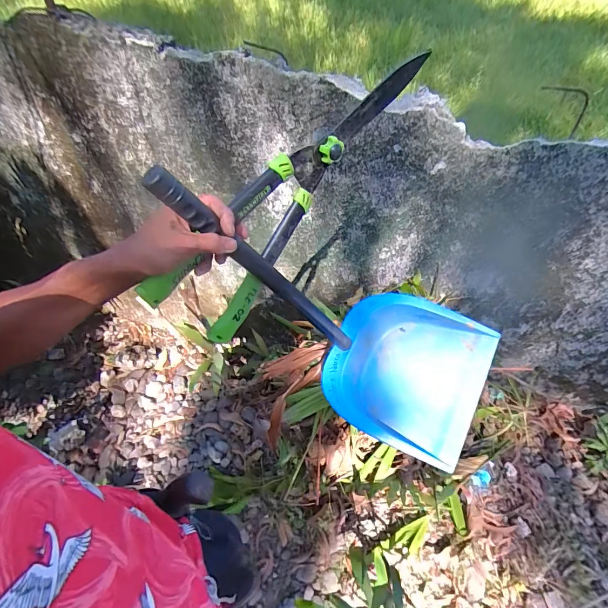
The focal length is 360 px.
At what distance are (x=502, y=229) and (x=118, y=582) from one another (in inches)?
46.92

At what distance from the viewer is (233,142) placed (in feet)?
3.46

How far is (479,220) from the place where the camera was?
108.5 centimetres

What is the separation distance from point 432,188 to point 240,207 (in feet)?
2.51

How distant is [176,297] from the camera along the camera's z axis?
1633mm

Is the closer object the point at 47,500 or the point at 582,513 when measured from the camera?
the point at 47,500

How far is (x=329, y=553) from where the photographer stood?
1148 mm

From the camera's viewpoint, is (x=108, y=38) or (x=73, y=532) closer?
(x=73, y=532)

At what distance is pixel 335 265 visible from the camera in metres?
1.32

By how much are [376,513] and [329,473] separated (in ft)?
1.17

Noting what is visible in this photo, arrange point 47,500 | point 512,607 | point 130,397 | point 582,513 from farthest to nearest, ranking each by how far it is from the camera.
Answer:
point 130,397 → point 582,513 → point 512,607 → point 47,500

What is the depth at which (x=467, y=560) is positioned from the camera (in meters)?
1.11

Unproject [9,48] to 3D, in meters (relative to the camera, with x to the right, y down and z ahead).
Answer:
(-0.797, -0.690, 0.963)

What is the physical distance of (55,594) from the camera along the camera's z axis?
22.2cm

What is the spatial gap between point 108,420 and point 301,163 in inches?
56.46

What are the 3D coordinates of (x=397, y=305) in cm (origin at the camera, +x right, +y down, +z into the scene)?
(19.4, 0.4, 74.0)

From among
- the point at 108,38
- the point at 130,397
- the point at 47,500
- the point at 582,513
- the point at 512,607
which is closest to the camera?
the point at 47,500

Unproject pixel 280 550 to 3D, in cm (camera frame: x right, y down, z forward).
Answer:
(-7.7, 81.2, 117.1)

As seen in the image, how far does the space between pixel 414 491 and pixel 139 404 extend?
1.16 meters

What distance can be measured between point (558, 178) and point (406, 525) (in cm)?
114.5

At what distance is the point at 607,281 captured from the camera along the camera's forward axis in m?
1.10

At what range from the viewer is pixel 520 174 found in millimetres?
962
